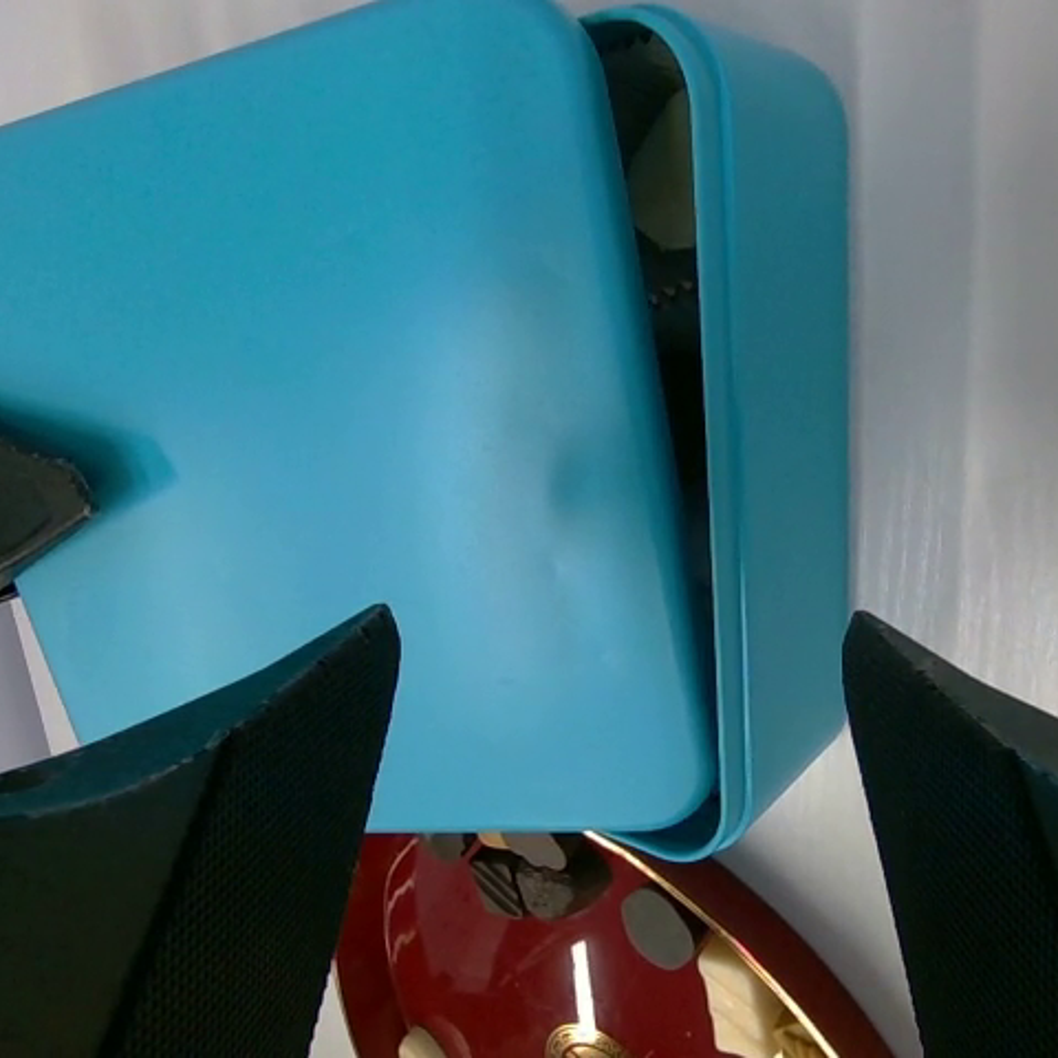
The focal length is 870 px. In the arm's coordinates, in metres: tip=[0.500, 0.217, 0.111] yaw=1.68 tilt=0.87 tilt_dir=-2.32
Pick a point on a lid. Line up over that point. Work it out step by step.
Lid: at (366, 375)
Where the gripper would land: (729, 580)
Gap right in the image ≈ -0.067 m
Gap up in the image ≈ 0.040 m
Image right, in the arm's axes = (cos(yaw), sin(yaw)) = (cos(1.68), sin(1.68)) = (-0.109, 0.994)
Image up, in the arm's axes = (-sin(yaw), cos(yaw)) = (-0.994, -0.109)
Move = gap right × image right + gap up × image up = -0.067 × (-0.109, 0.994) + 0.040 × (-0.994, -0.109) = (-0.032, -0.071) m
Goal = tip + move = (0.500, 0.217) + (-0.032, -0.071) = (0.468, 0.146) m
Distance to move = √((-0.032)² + (-0.071)²) = 0.078 m
Lined up to begin with (within 0.02 m)? 0.078 ≥ 0.02, so no
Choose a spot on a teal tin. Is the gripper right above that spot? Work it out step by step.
Teal tin: at (774, 441)
Where the gripper would land: (729, 580)
Gap right in the image ≈ 0.001 m
Gap up in the image ≈ 0.027 m
Image right, in the arm's axes = (cos(yaw), sin(yaw)) = (cos(1.68), sin(1.68)) = (-0.109, 0.994)
Image up, in the arm's axes = (-sin(yaw), cos(yaw)) = (-0.994, -0.109)
Move = gap right × image right + gap up × image up = 0.001 × (-0.109, 0.994) + 0.027 × (-0.994, -0.109) = (-0.027, -0.002) m
Goal = tip + move = (0.500, 0.217) + (-0.027, -0.002) = (0.473, 0.215) m
Distance to move = √((-0.027)² + (-0.002)²) = 0.027 m
Lined up (within 0.02 m)? 0.027 ≥ 0.02, so no
